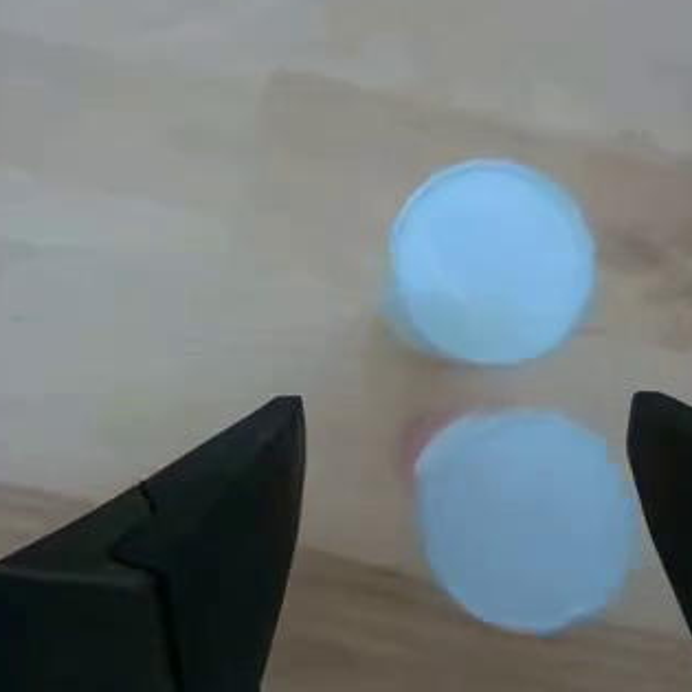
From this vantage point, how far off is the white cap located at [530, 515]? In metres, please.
0.087 m

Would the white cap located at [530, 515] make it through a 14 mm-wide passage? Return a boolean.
false

